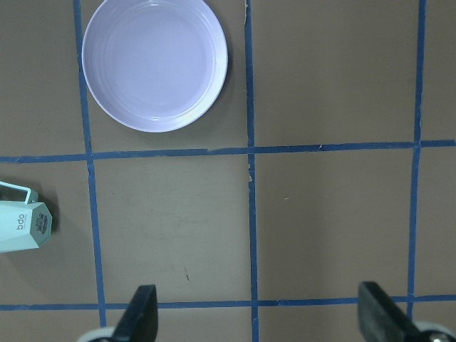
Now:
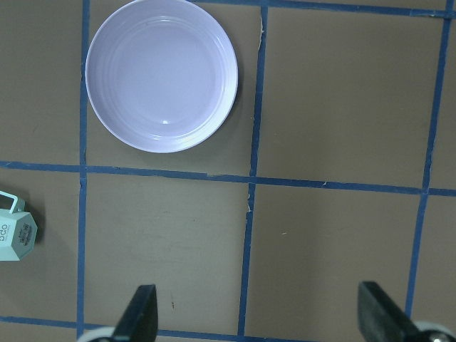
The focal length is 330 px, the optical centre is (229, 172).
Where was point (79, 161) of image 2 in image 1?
[85, 149]
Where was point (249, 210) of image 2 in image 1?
[250, 180]
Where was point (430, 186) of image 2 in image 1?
[422, 138]
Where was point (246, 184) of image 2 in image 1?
[246, 154]
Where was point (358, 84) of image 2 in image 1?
[343, 47]
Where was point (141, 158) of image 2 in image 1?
[143, 140]
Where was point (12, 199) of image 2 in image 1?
[26, 192]
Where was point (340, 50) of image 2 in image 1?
[323, 17]
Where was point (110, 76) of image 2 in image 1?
[105, 64]
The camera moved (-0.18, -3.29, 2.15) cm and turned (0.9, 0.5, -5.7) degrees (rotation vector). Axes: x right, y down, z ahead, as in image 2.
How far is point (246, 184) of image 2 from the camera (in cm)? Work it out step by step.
Same point in image 1: (246, 154)
Lens distortion: small
Corrected for the turn = (246, 154) rotated by (-0.9, -0.5, 5.7) degrees = (245, 161)
Parallax in y = 161 - 184 = -23 px
Pixels from centre = 161 - 172 = -11 px
Depth = (focal length * move down - pixels from centre * move ahead) / parallax = (330 * (-3.29) - (-11) * 2.15) / (-23) = (-1085.7 - (-23.65)) / (-23) = -1062.05 / (-23) = 46.2 cm
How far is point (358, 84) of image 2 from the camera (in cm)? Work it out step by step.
Same point in image 1: (343, 47)
Lens distortion: small
Corrected for the turn = (343, 47) rotated by (-0.9, -0.5, 5.7) degrees = (351, 65)
Parallax in y = 65 - 84 = -19 px
Pixels from centre = 65 - 172 = -107 px
Depth = (focal length * move down - pixels from centre * move ahead) / parallax = (330 * (-3.29) - (-107) * 2.15) / (-19) = (-1085.7 - (-230.05)) / (-19) = -855.65 / (-19) = 45.0 cm
